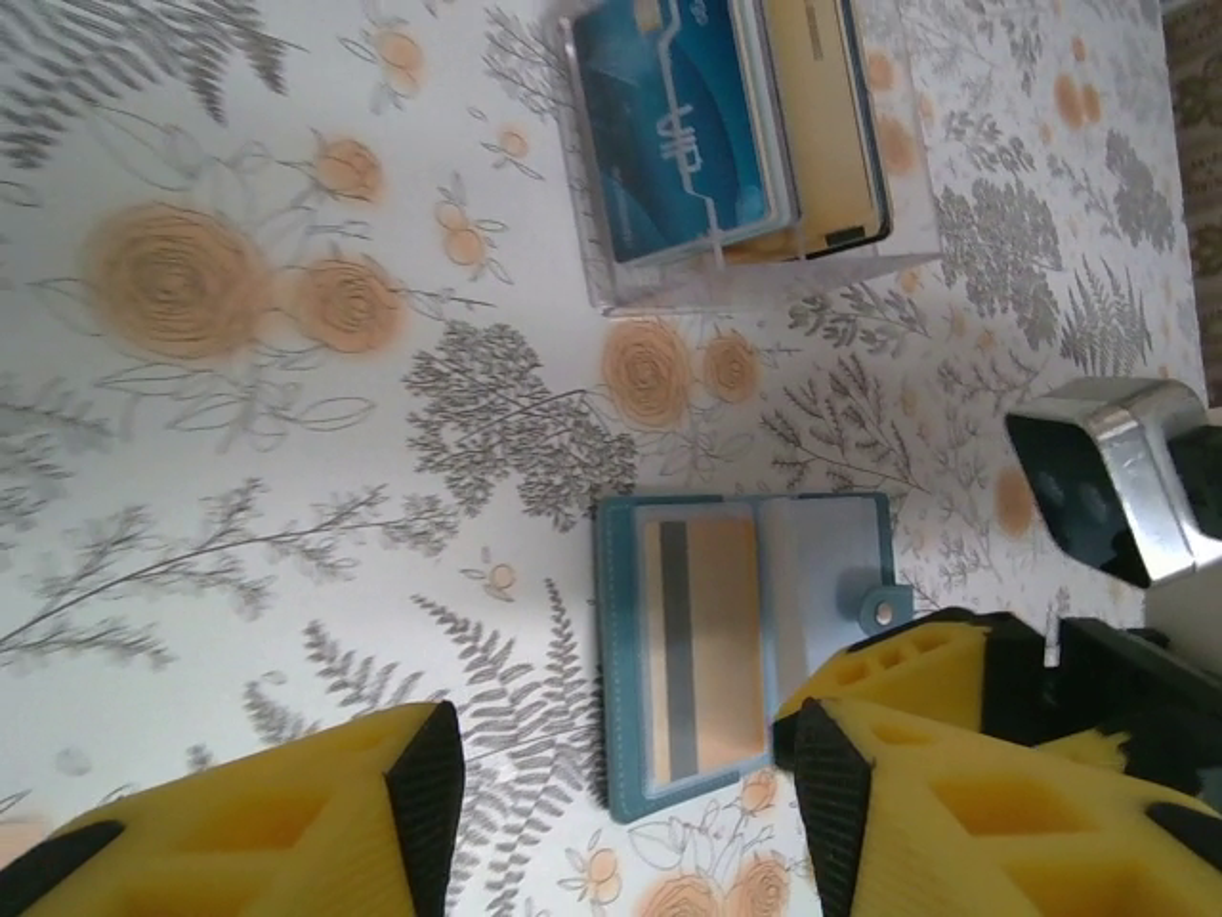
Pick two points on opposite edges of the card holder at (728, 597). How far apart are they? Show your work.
True size ≈ 9.8 cm
Opposite edges: (748, 497), (764, 764)
Apparent size = √((764 − 748)² + (764 − 497)²) = 267 px
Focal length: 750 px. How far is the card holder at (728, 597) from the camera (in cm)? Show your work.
Depth = focal length × true size ÷ apparent size = 750 × 9.8 ÷ 267 = 27.5 cm
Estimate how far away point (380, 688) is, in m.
0.203
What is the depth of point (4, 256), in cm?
16.4
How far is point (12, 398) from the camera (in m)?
0.162
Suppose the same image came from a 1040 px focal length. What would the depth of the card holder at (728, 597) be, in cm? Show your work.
Depth = focal length × true size ÷ apparent size = 1040 × 9.8 ÷ 267 = 38.2 cm
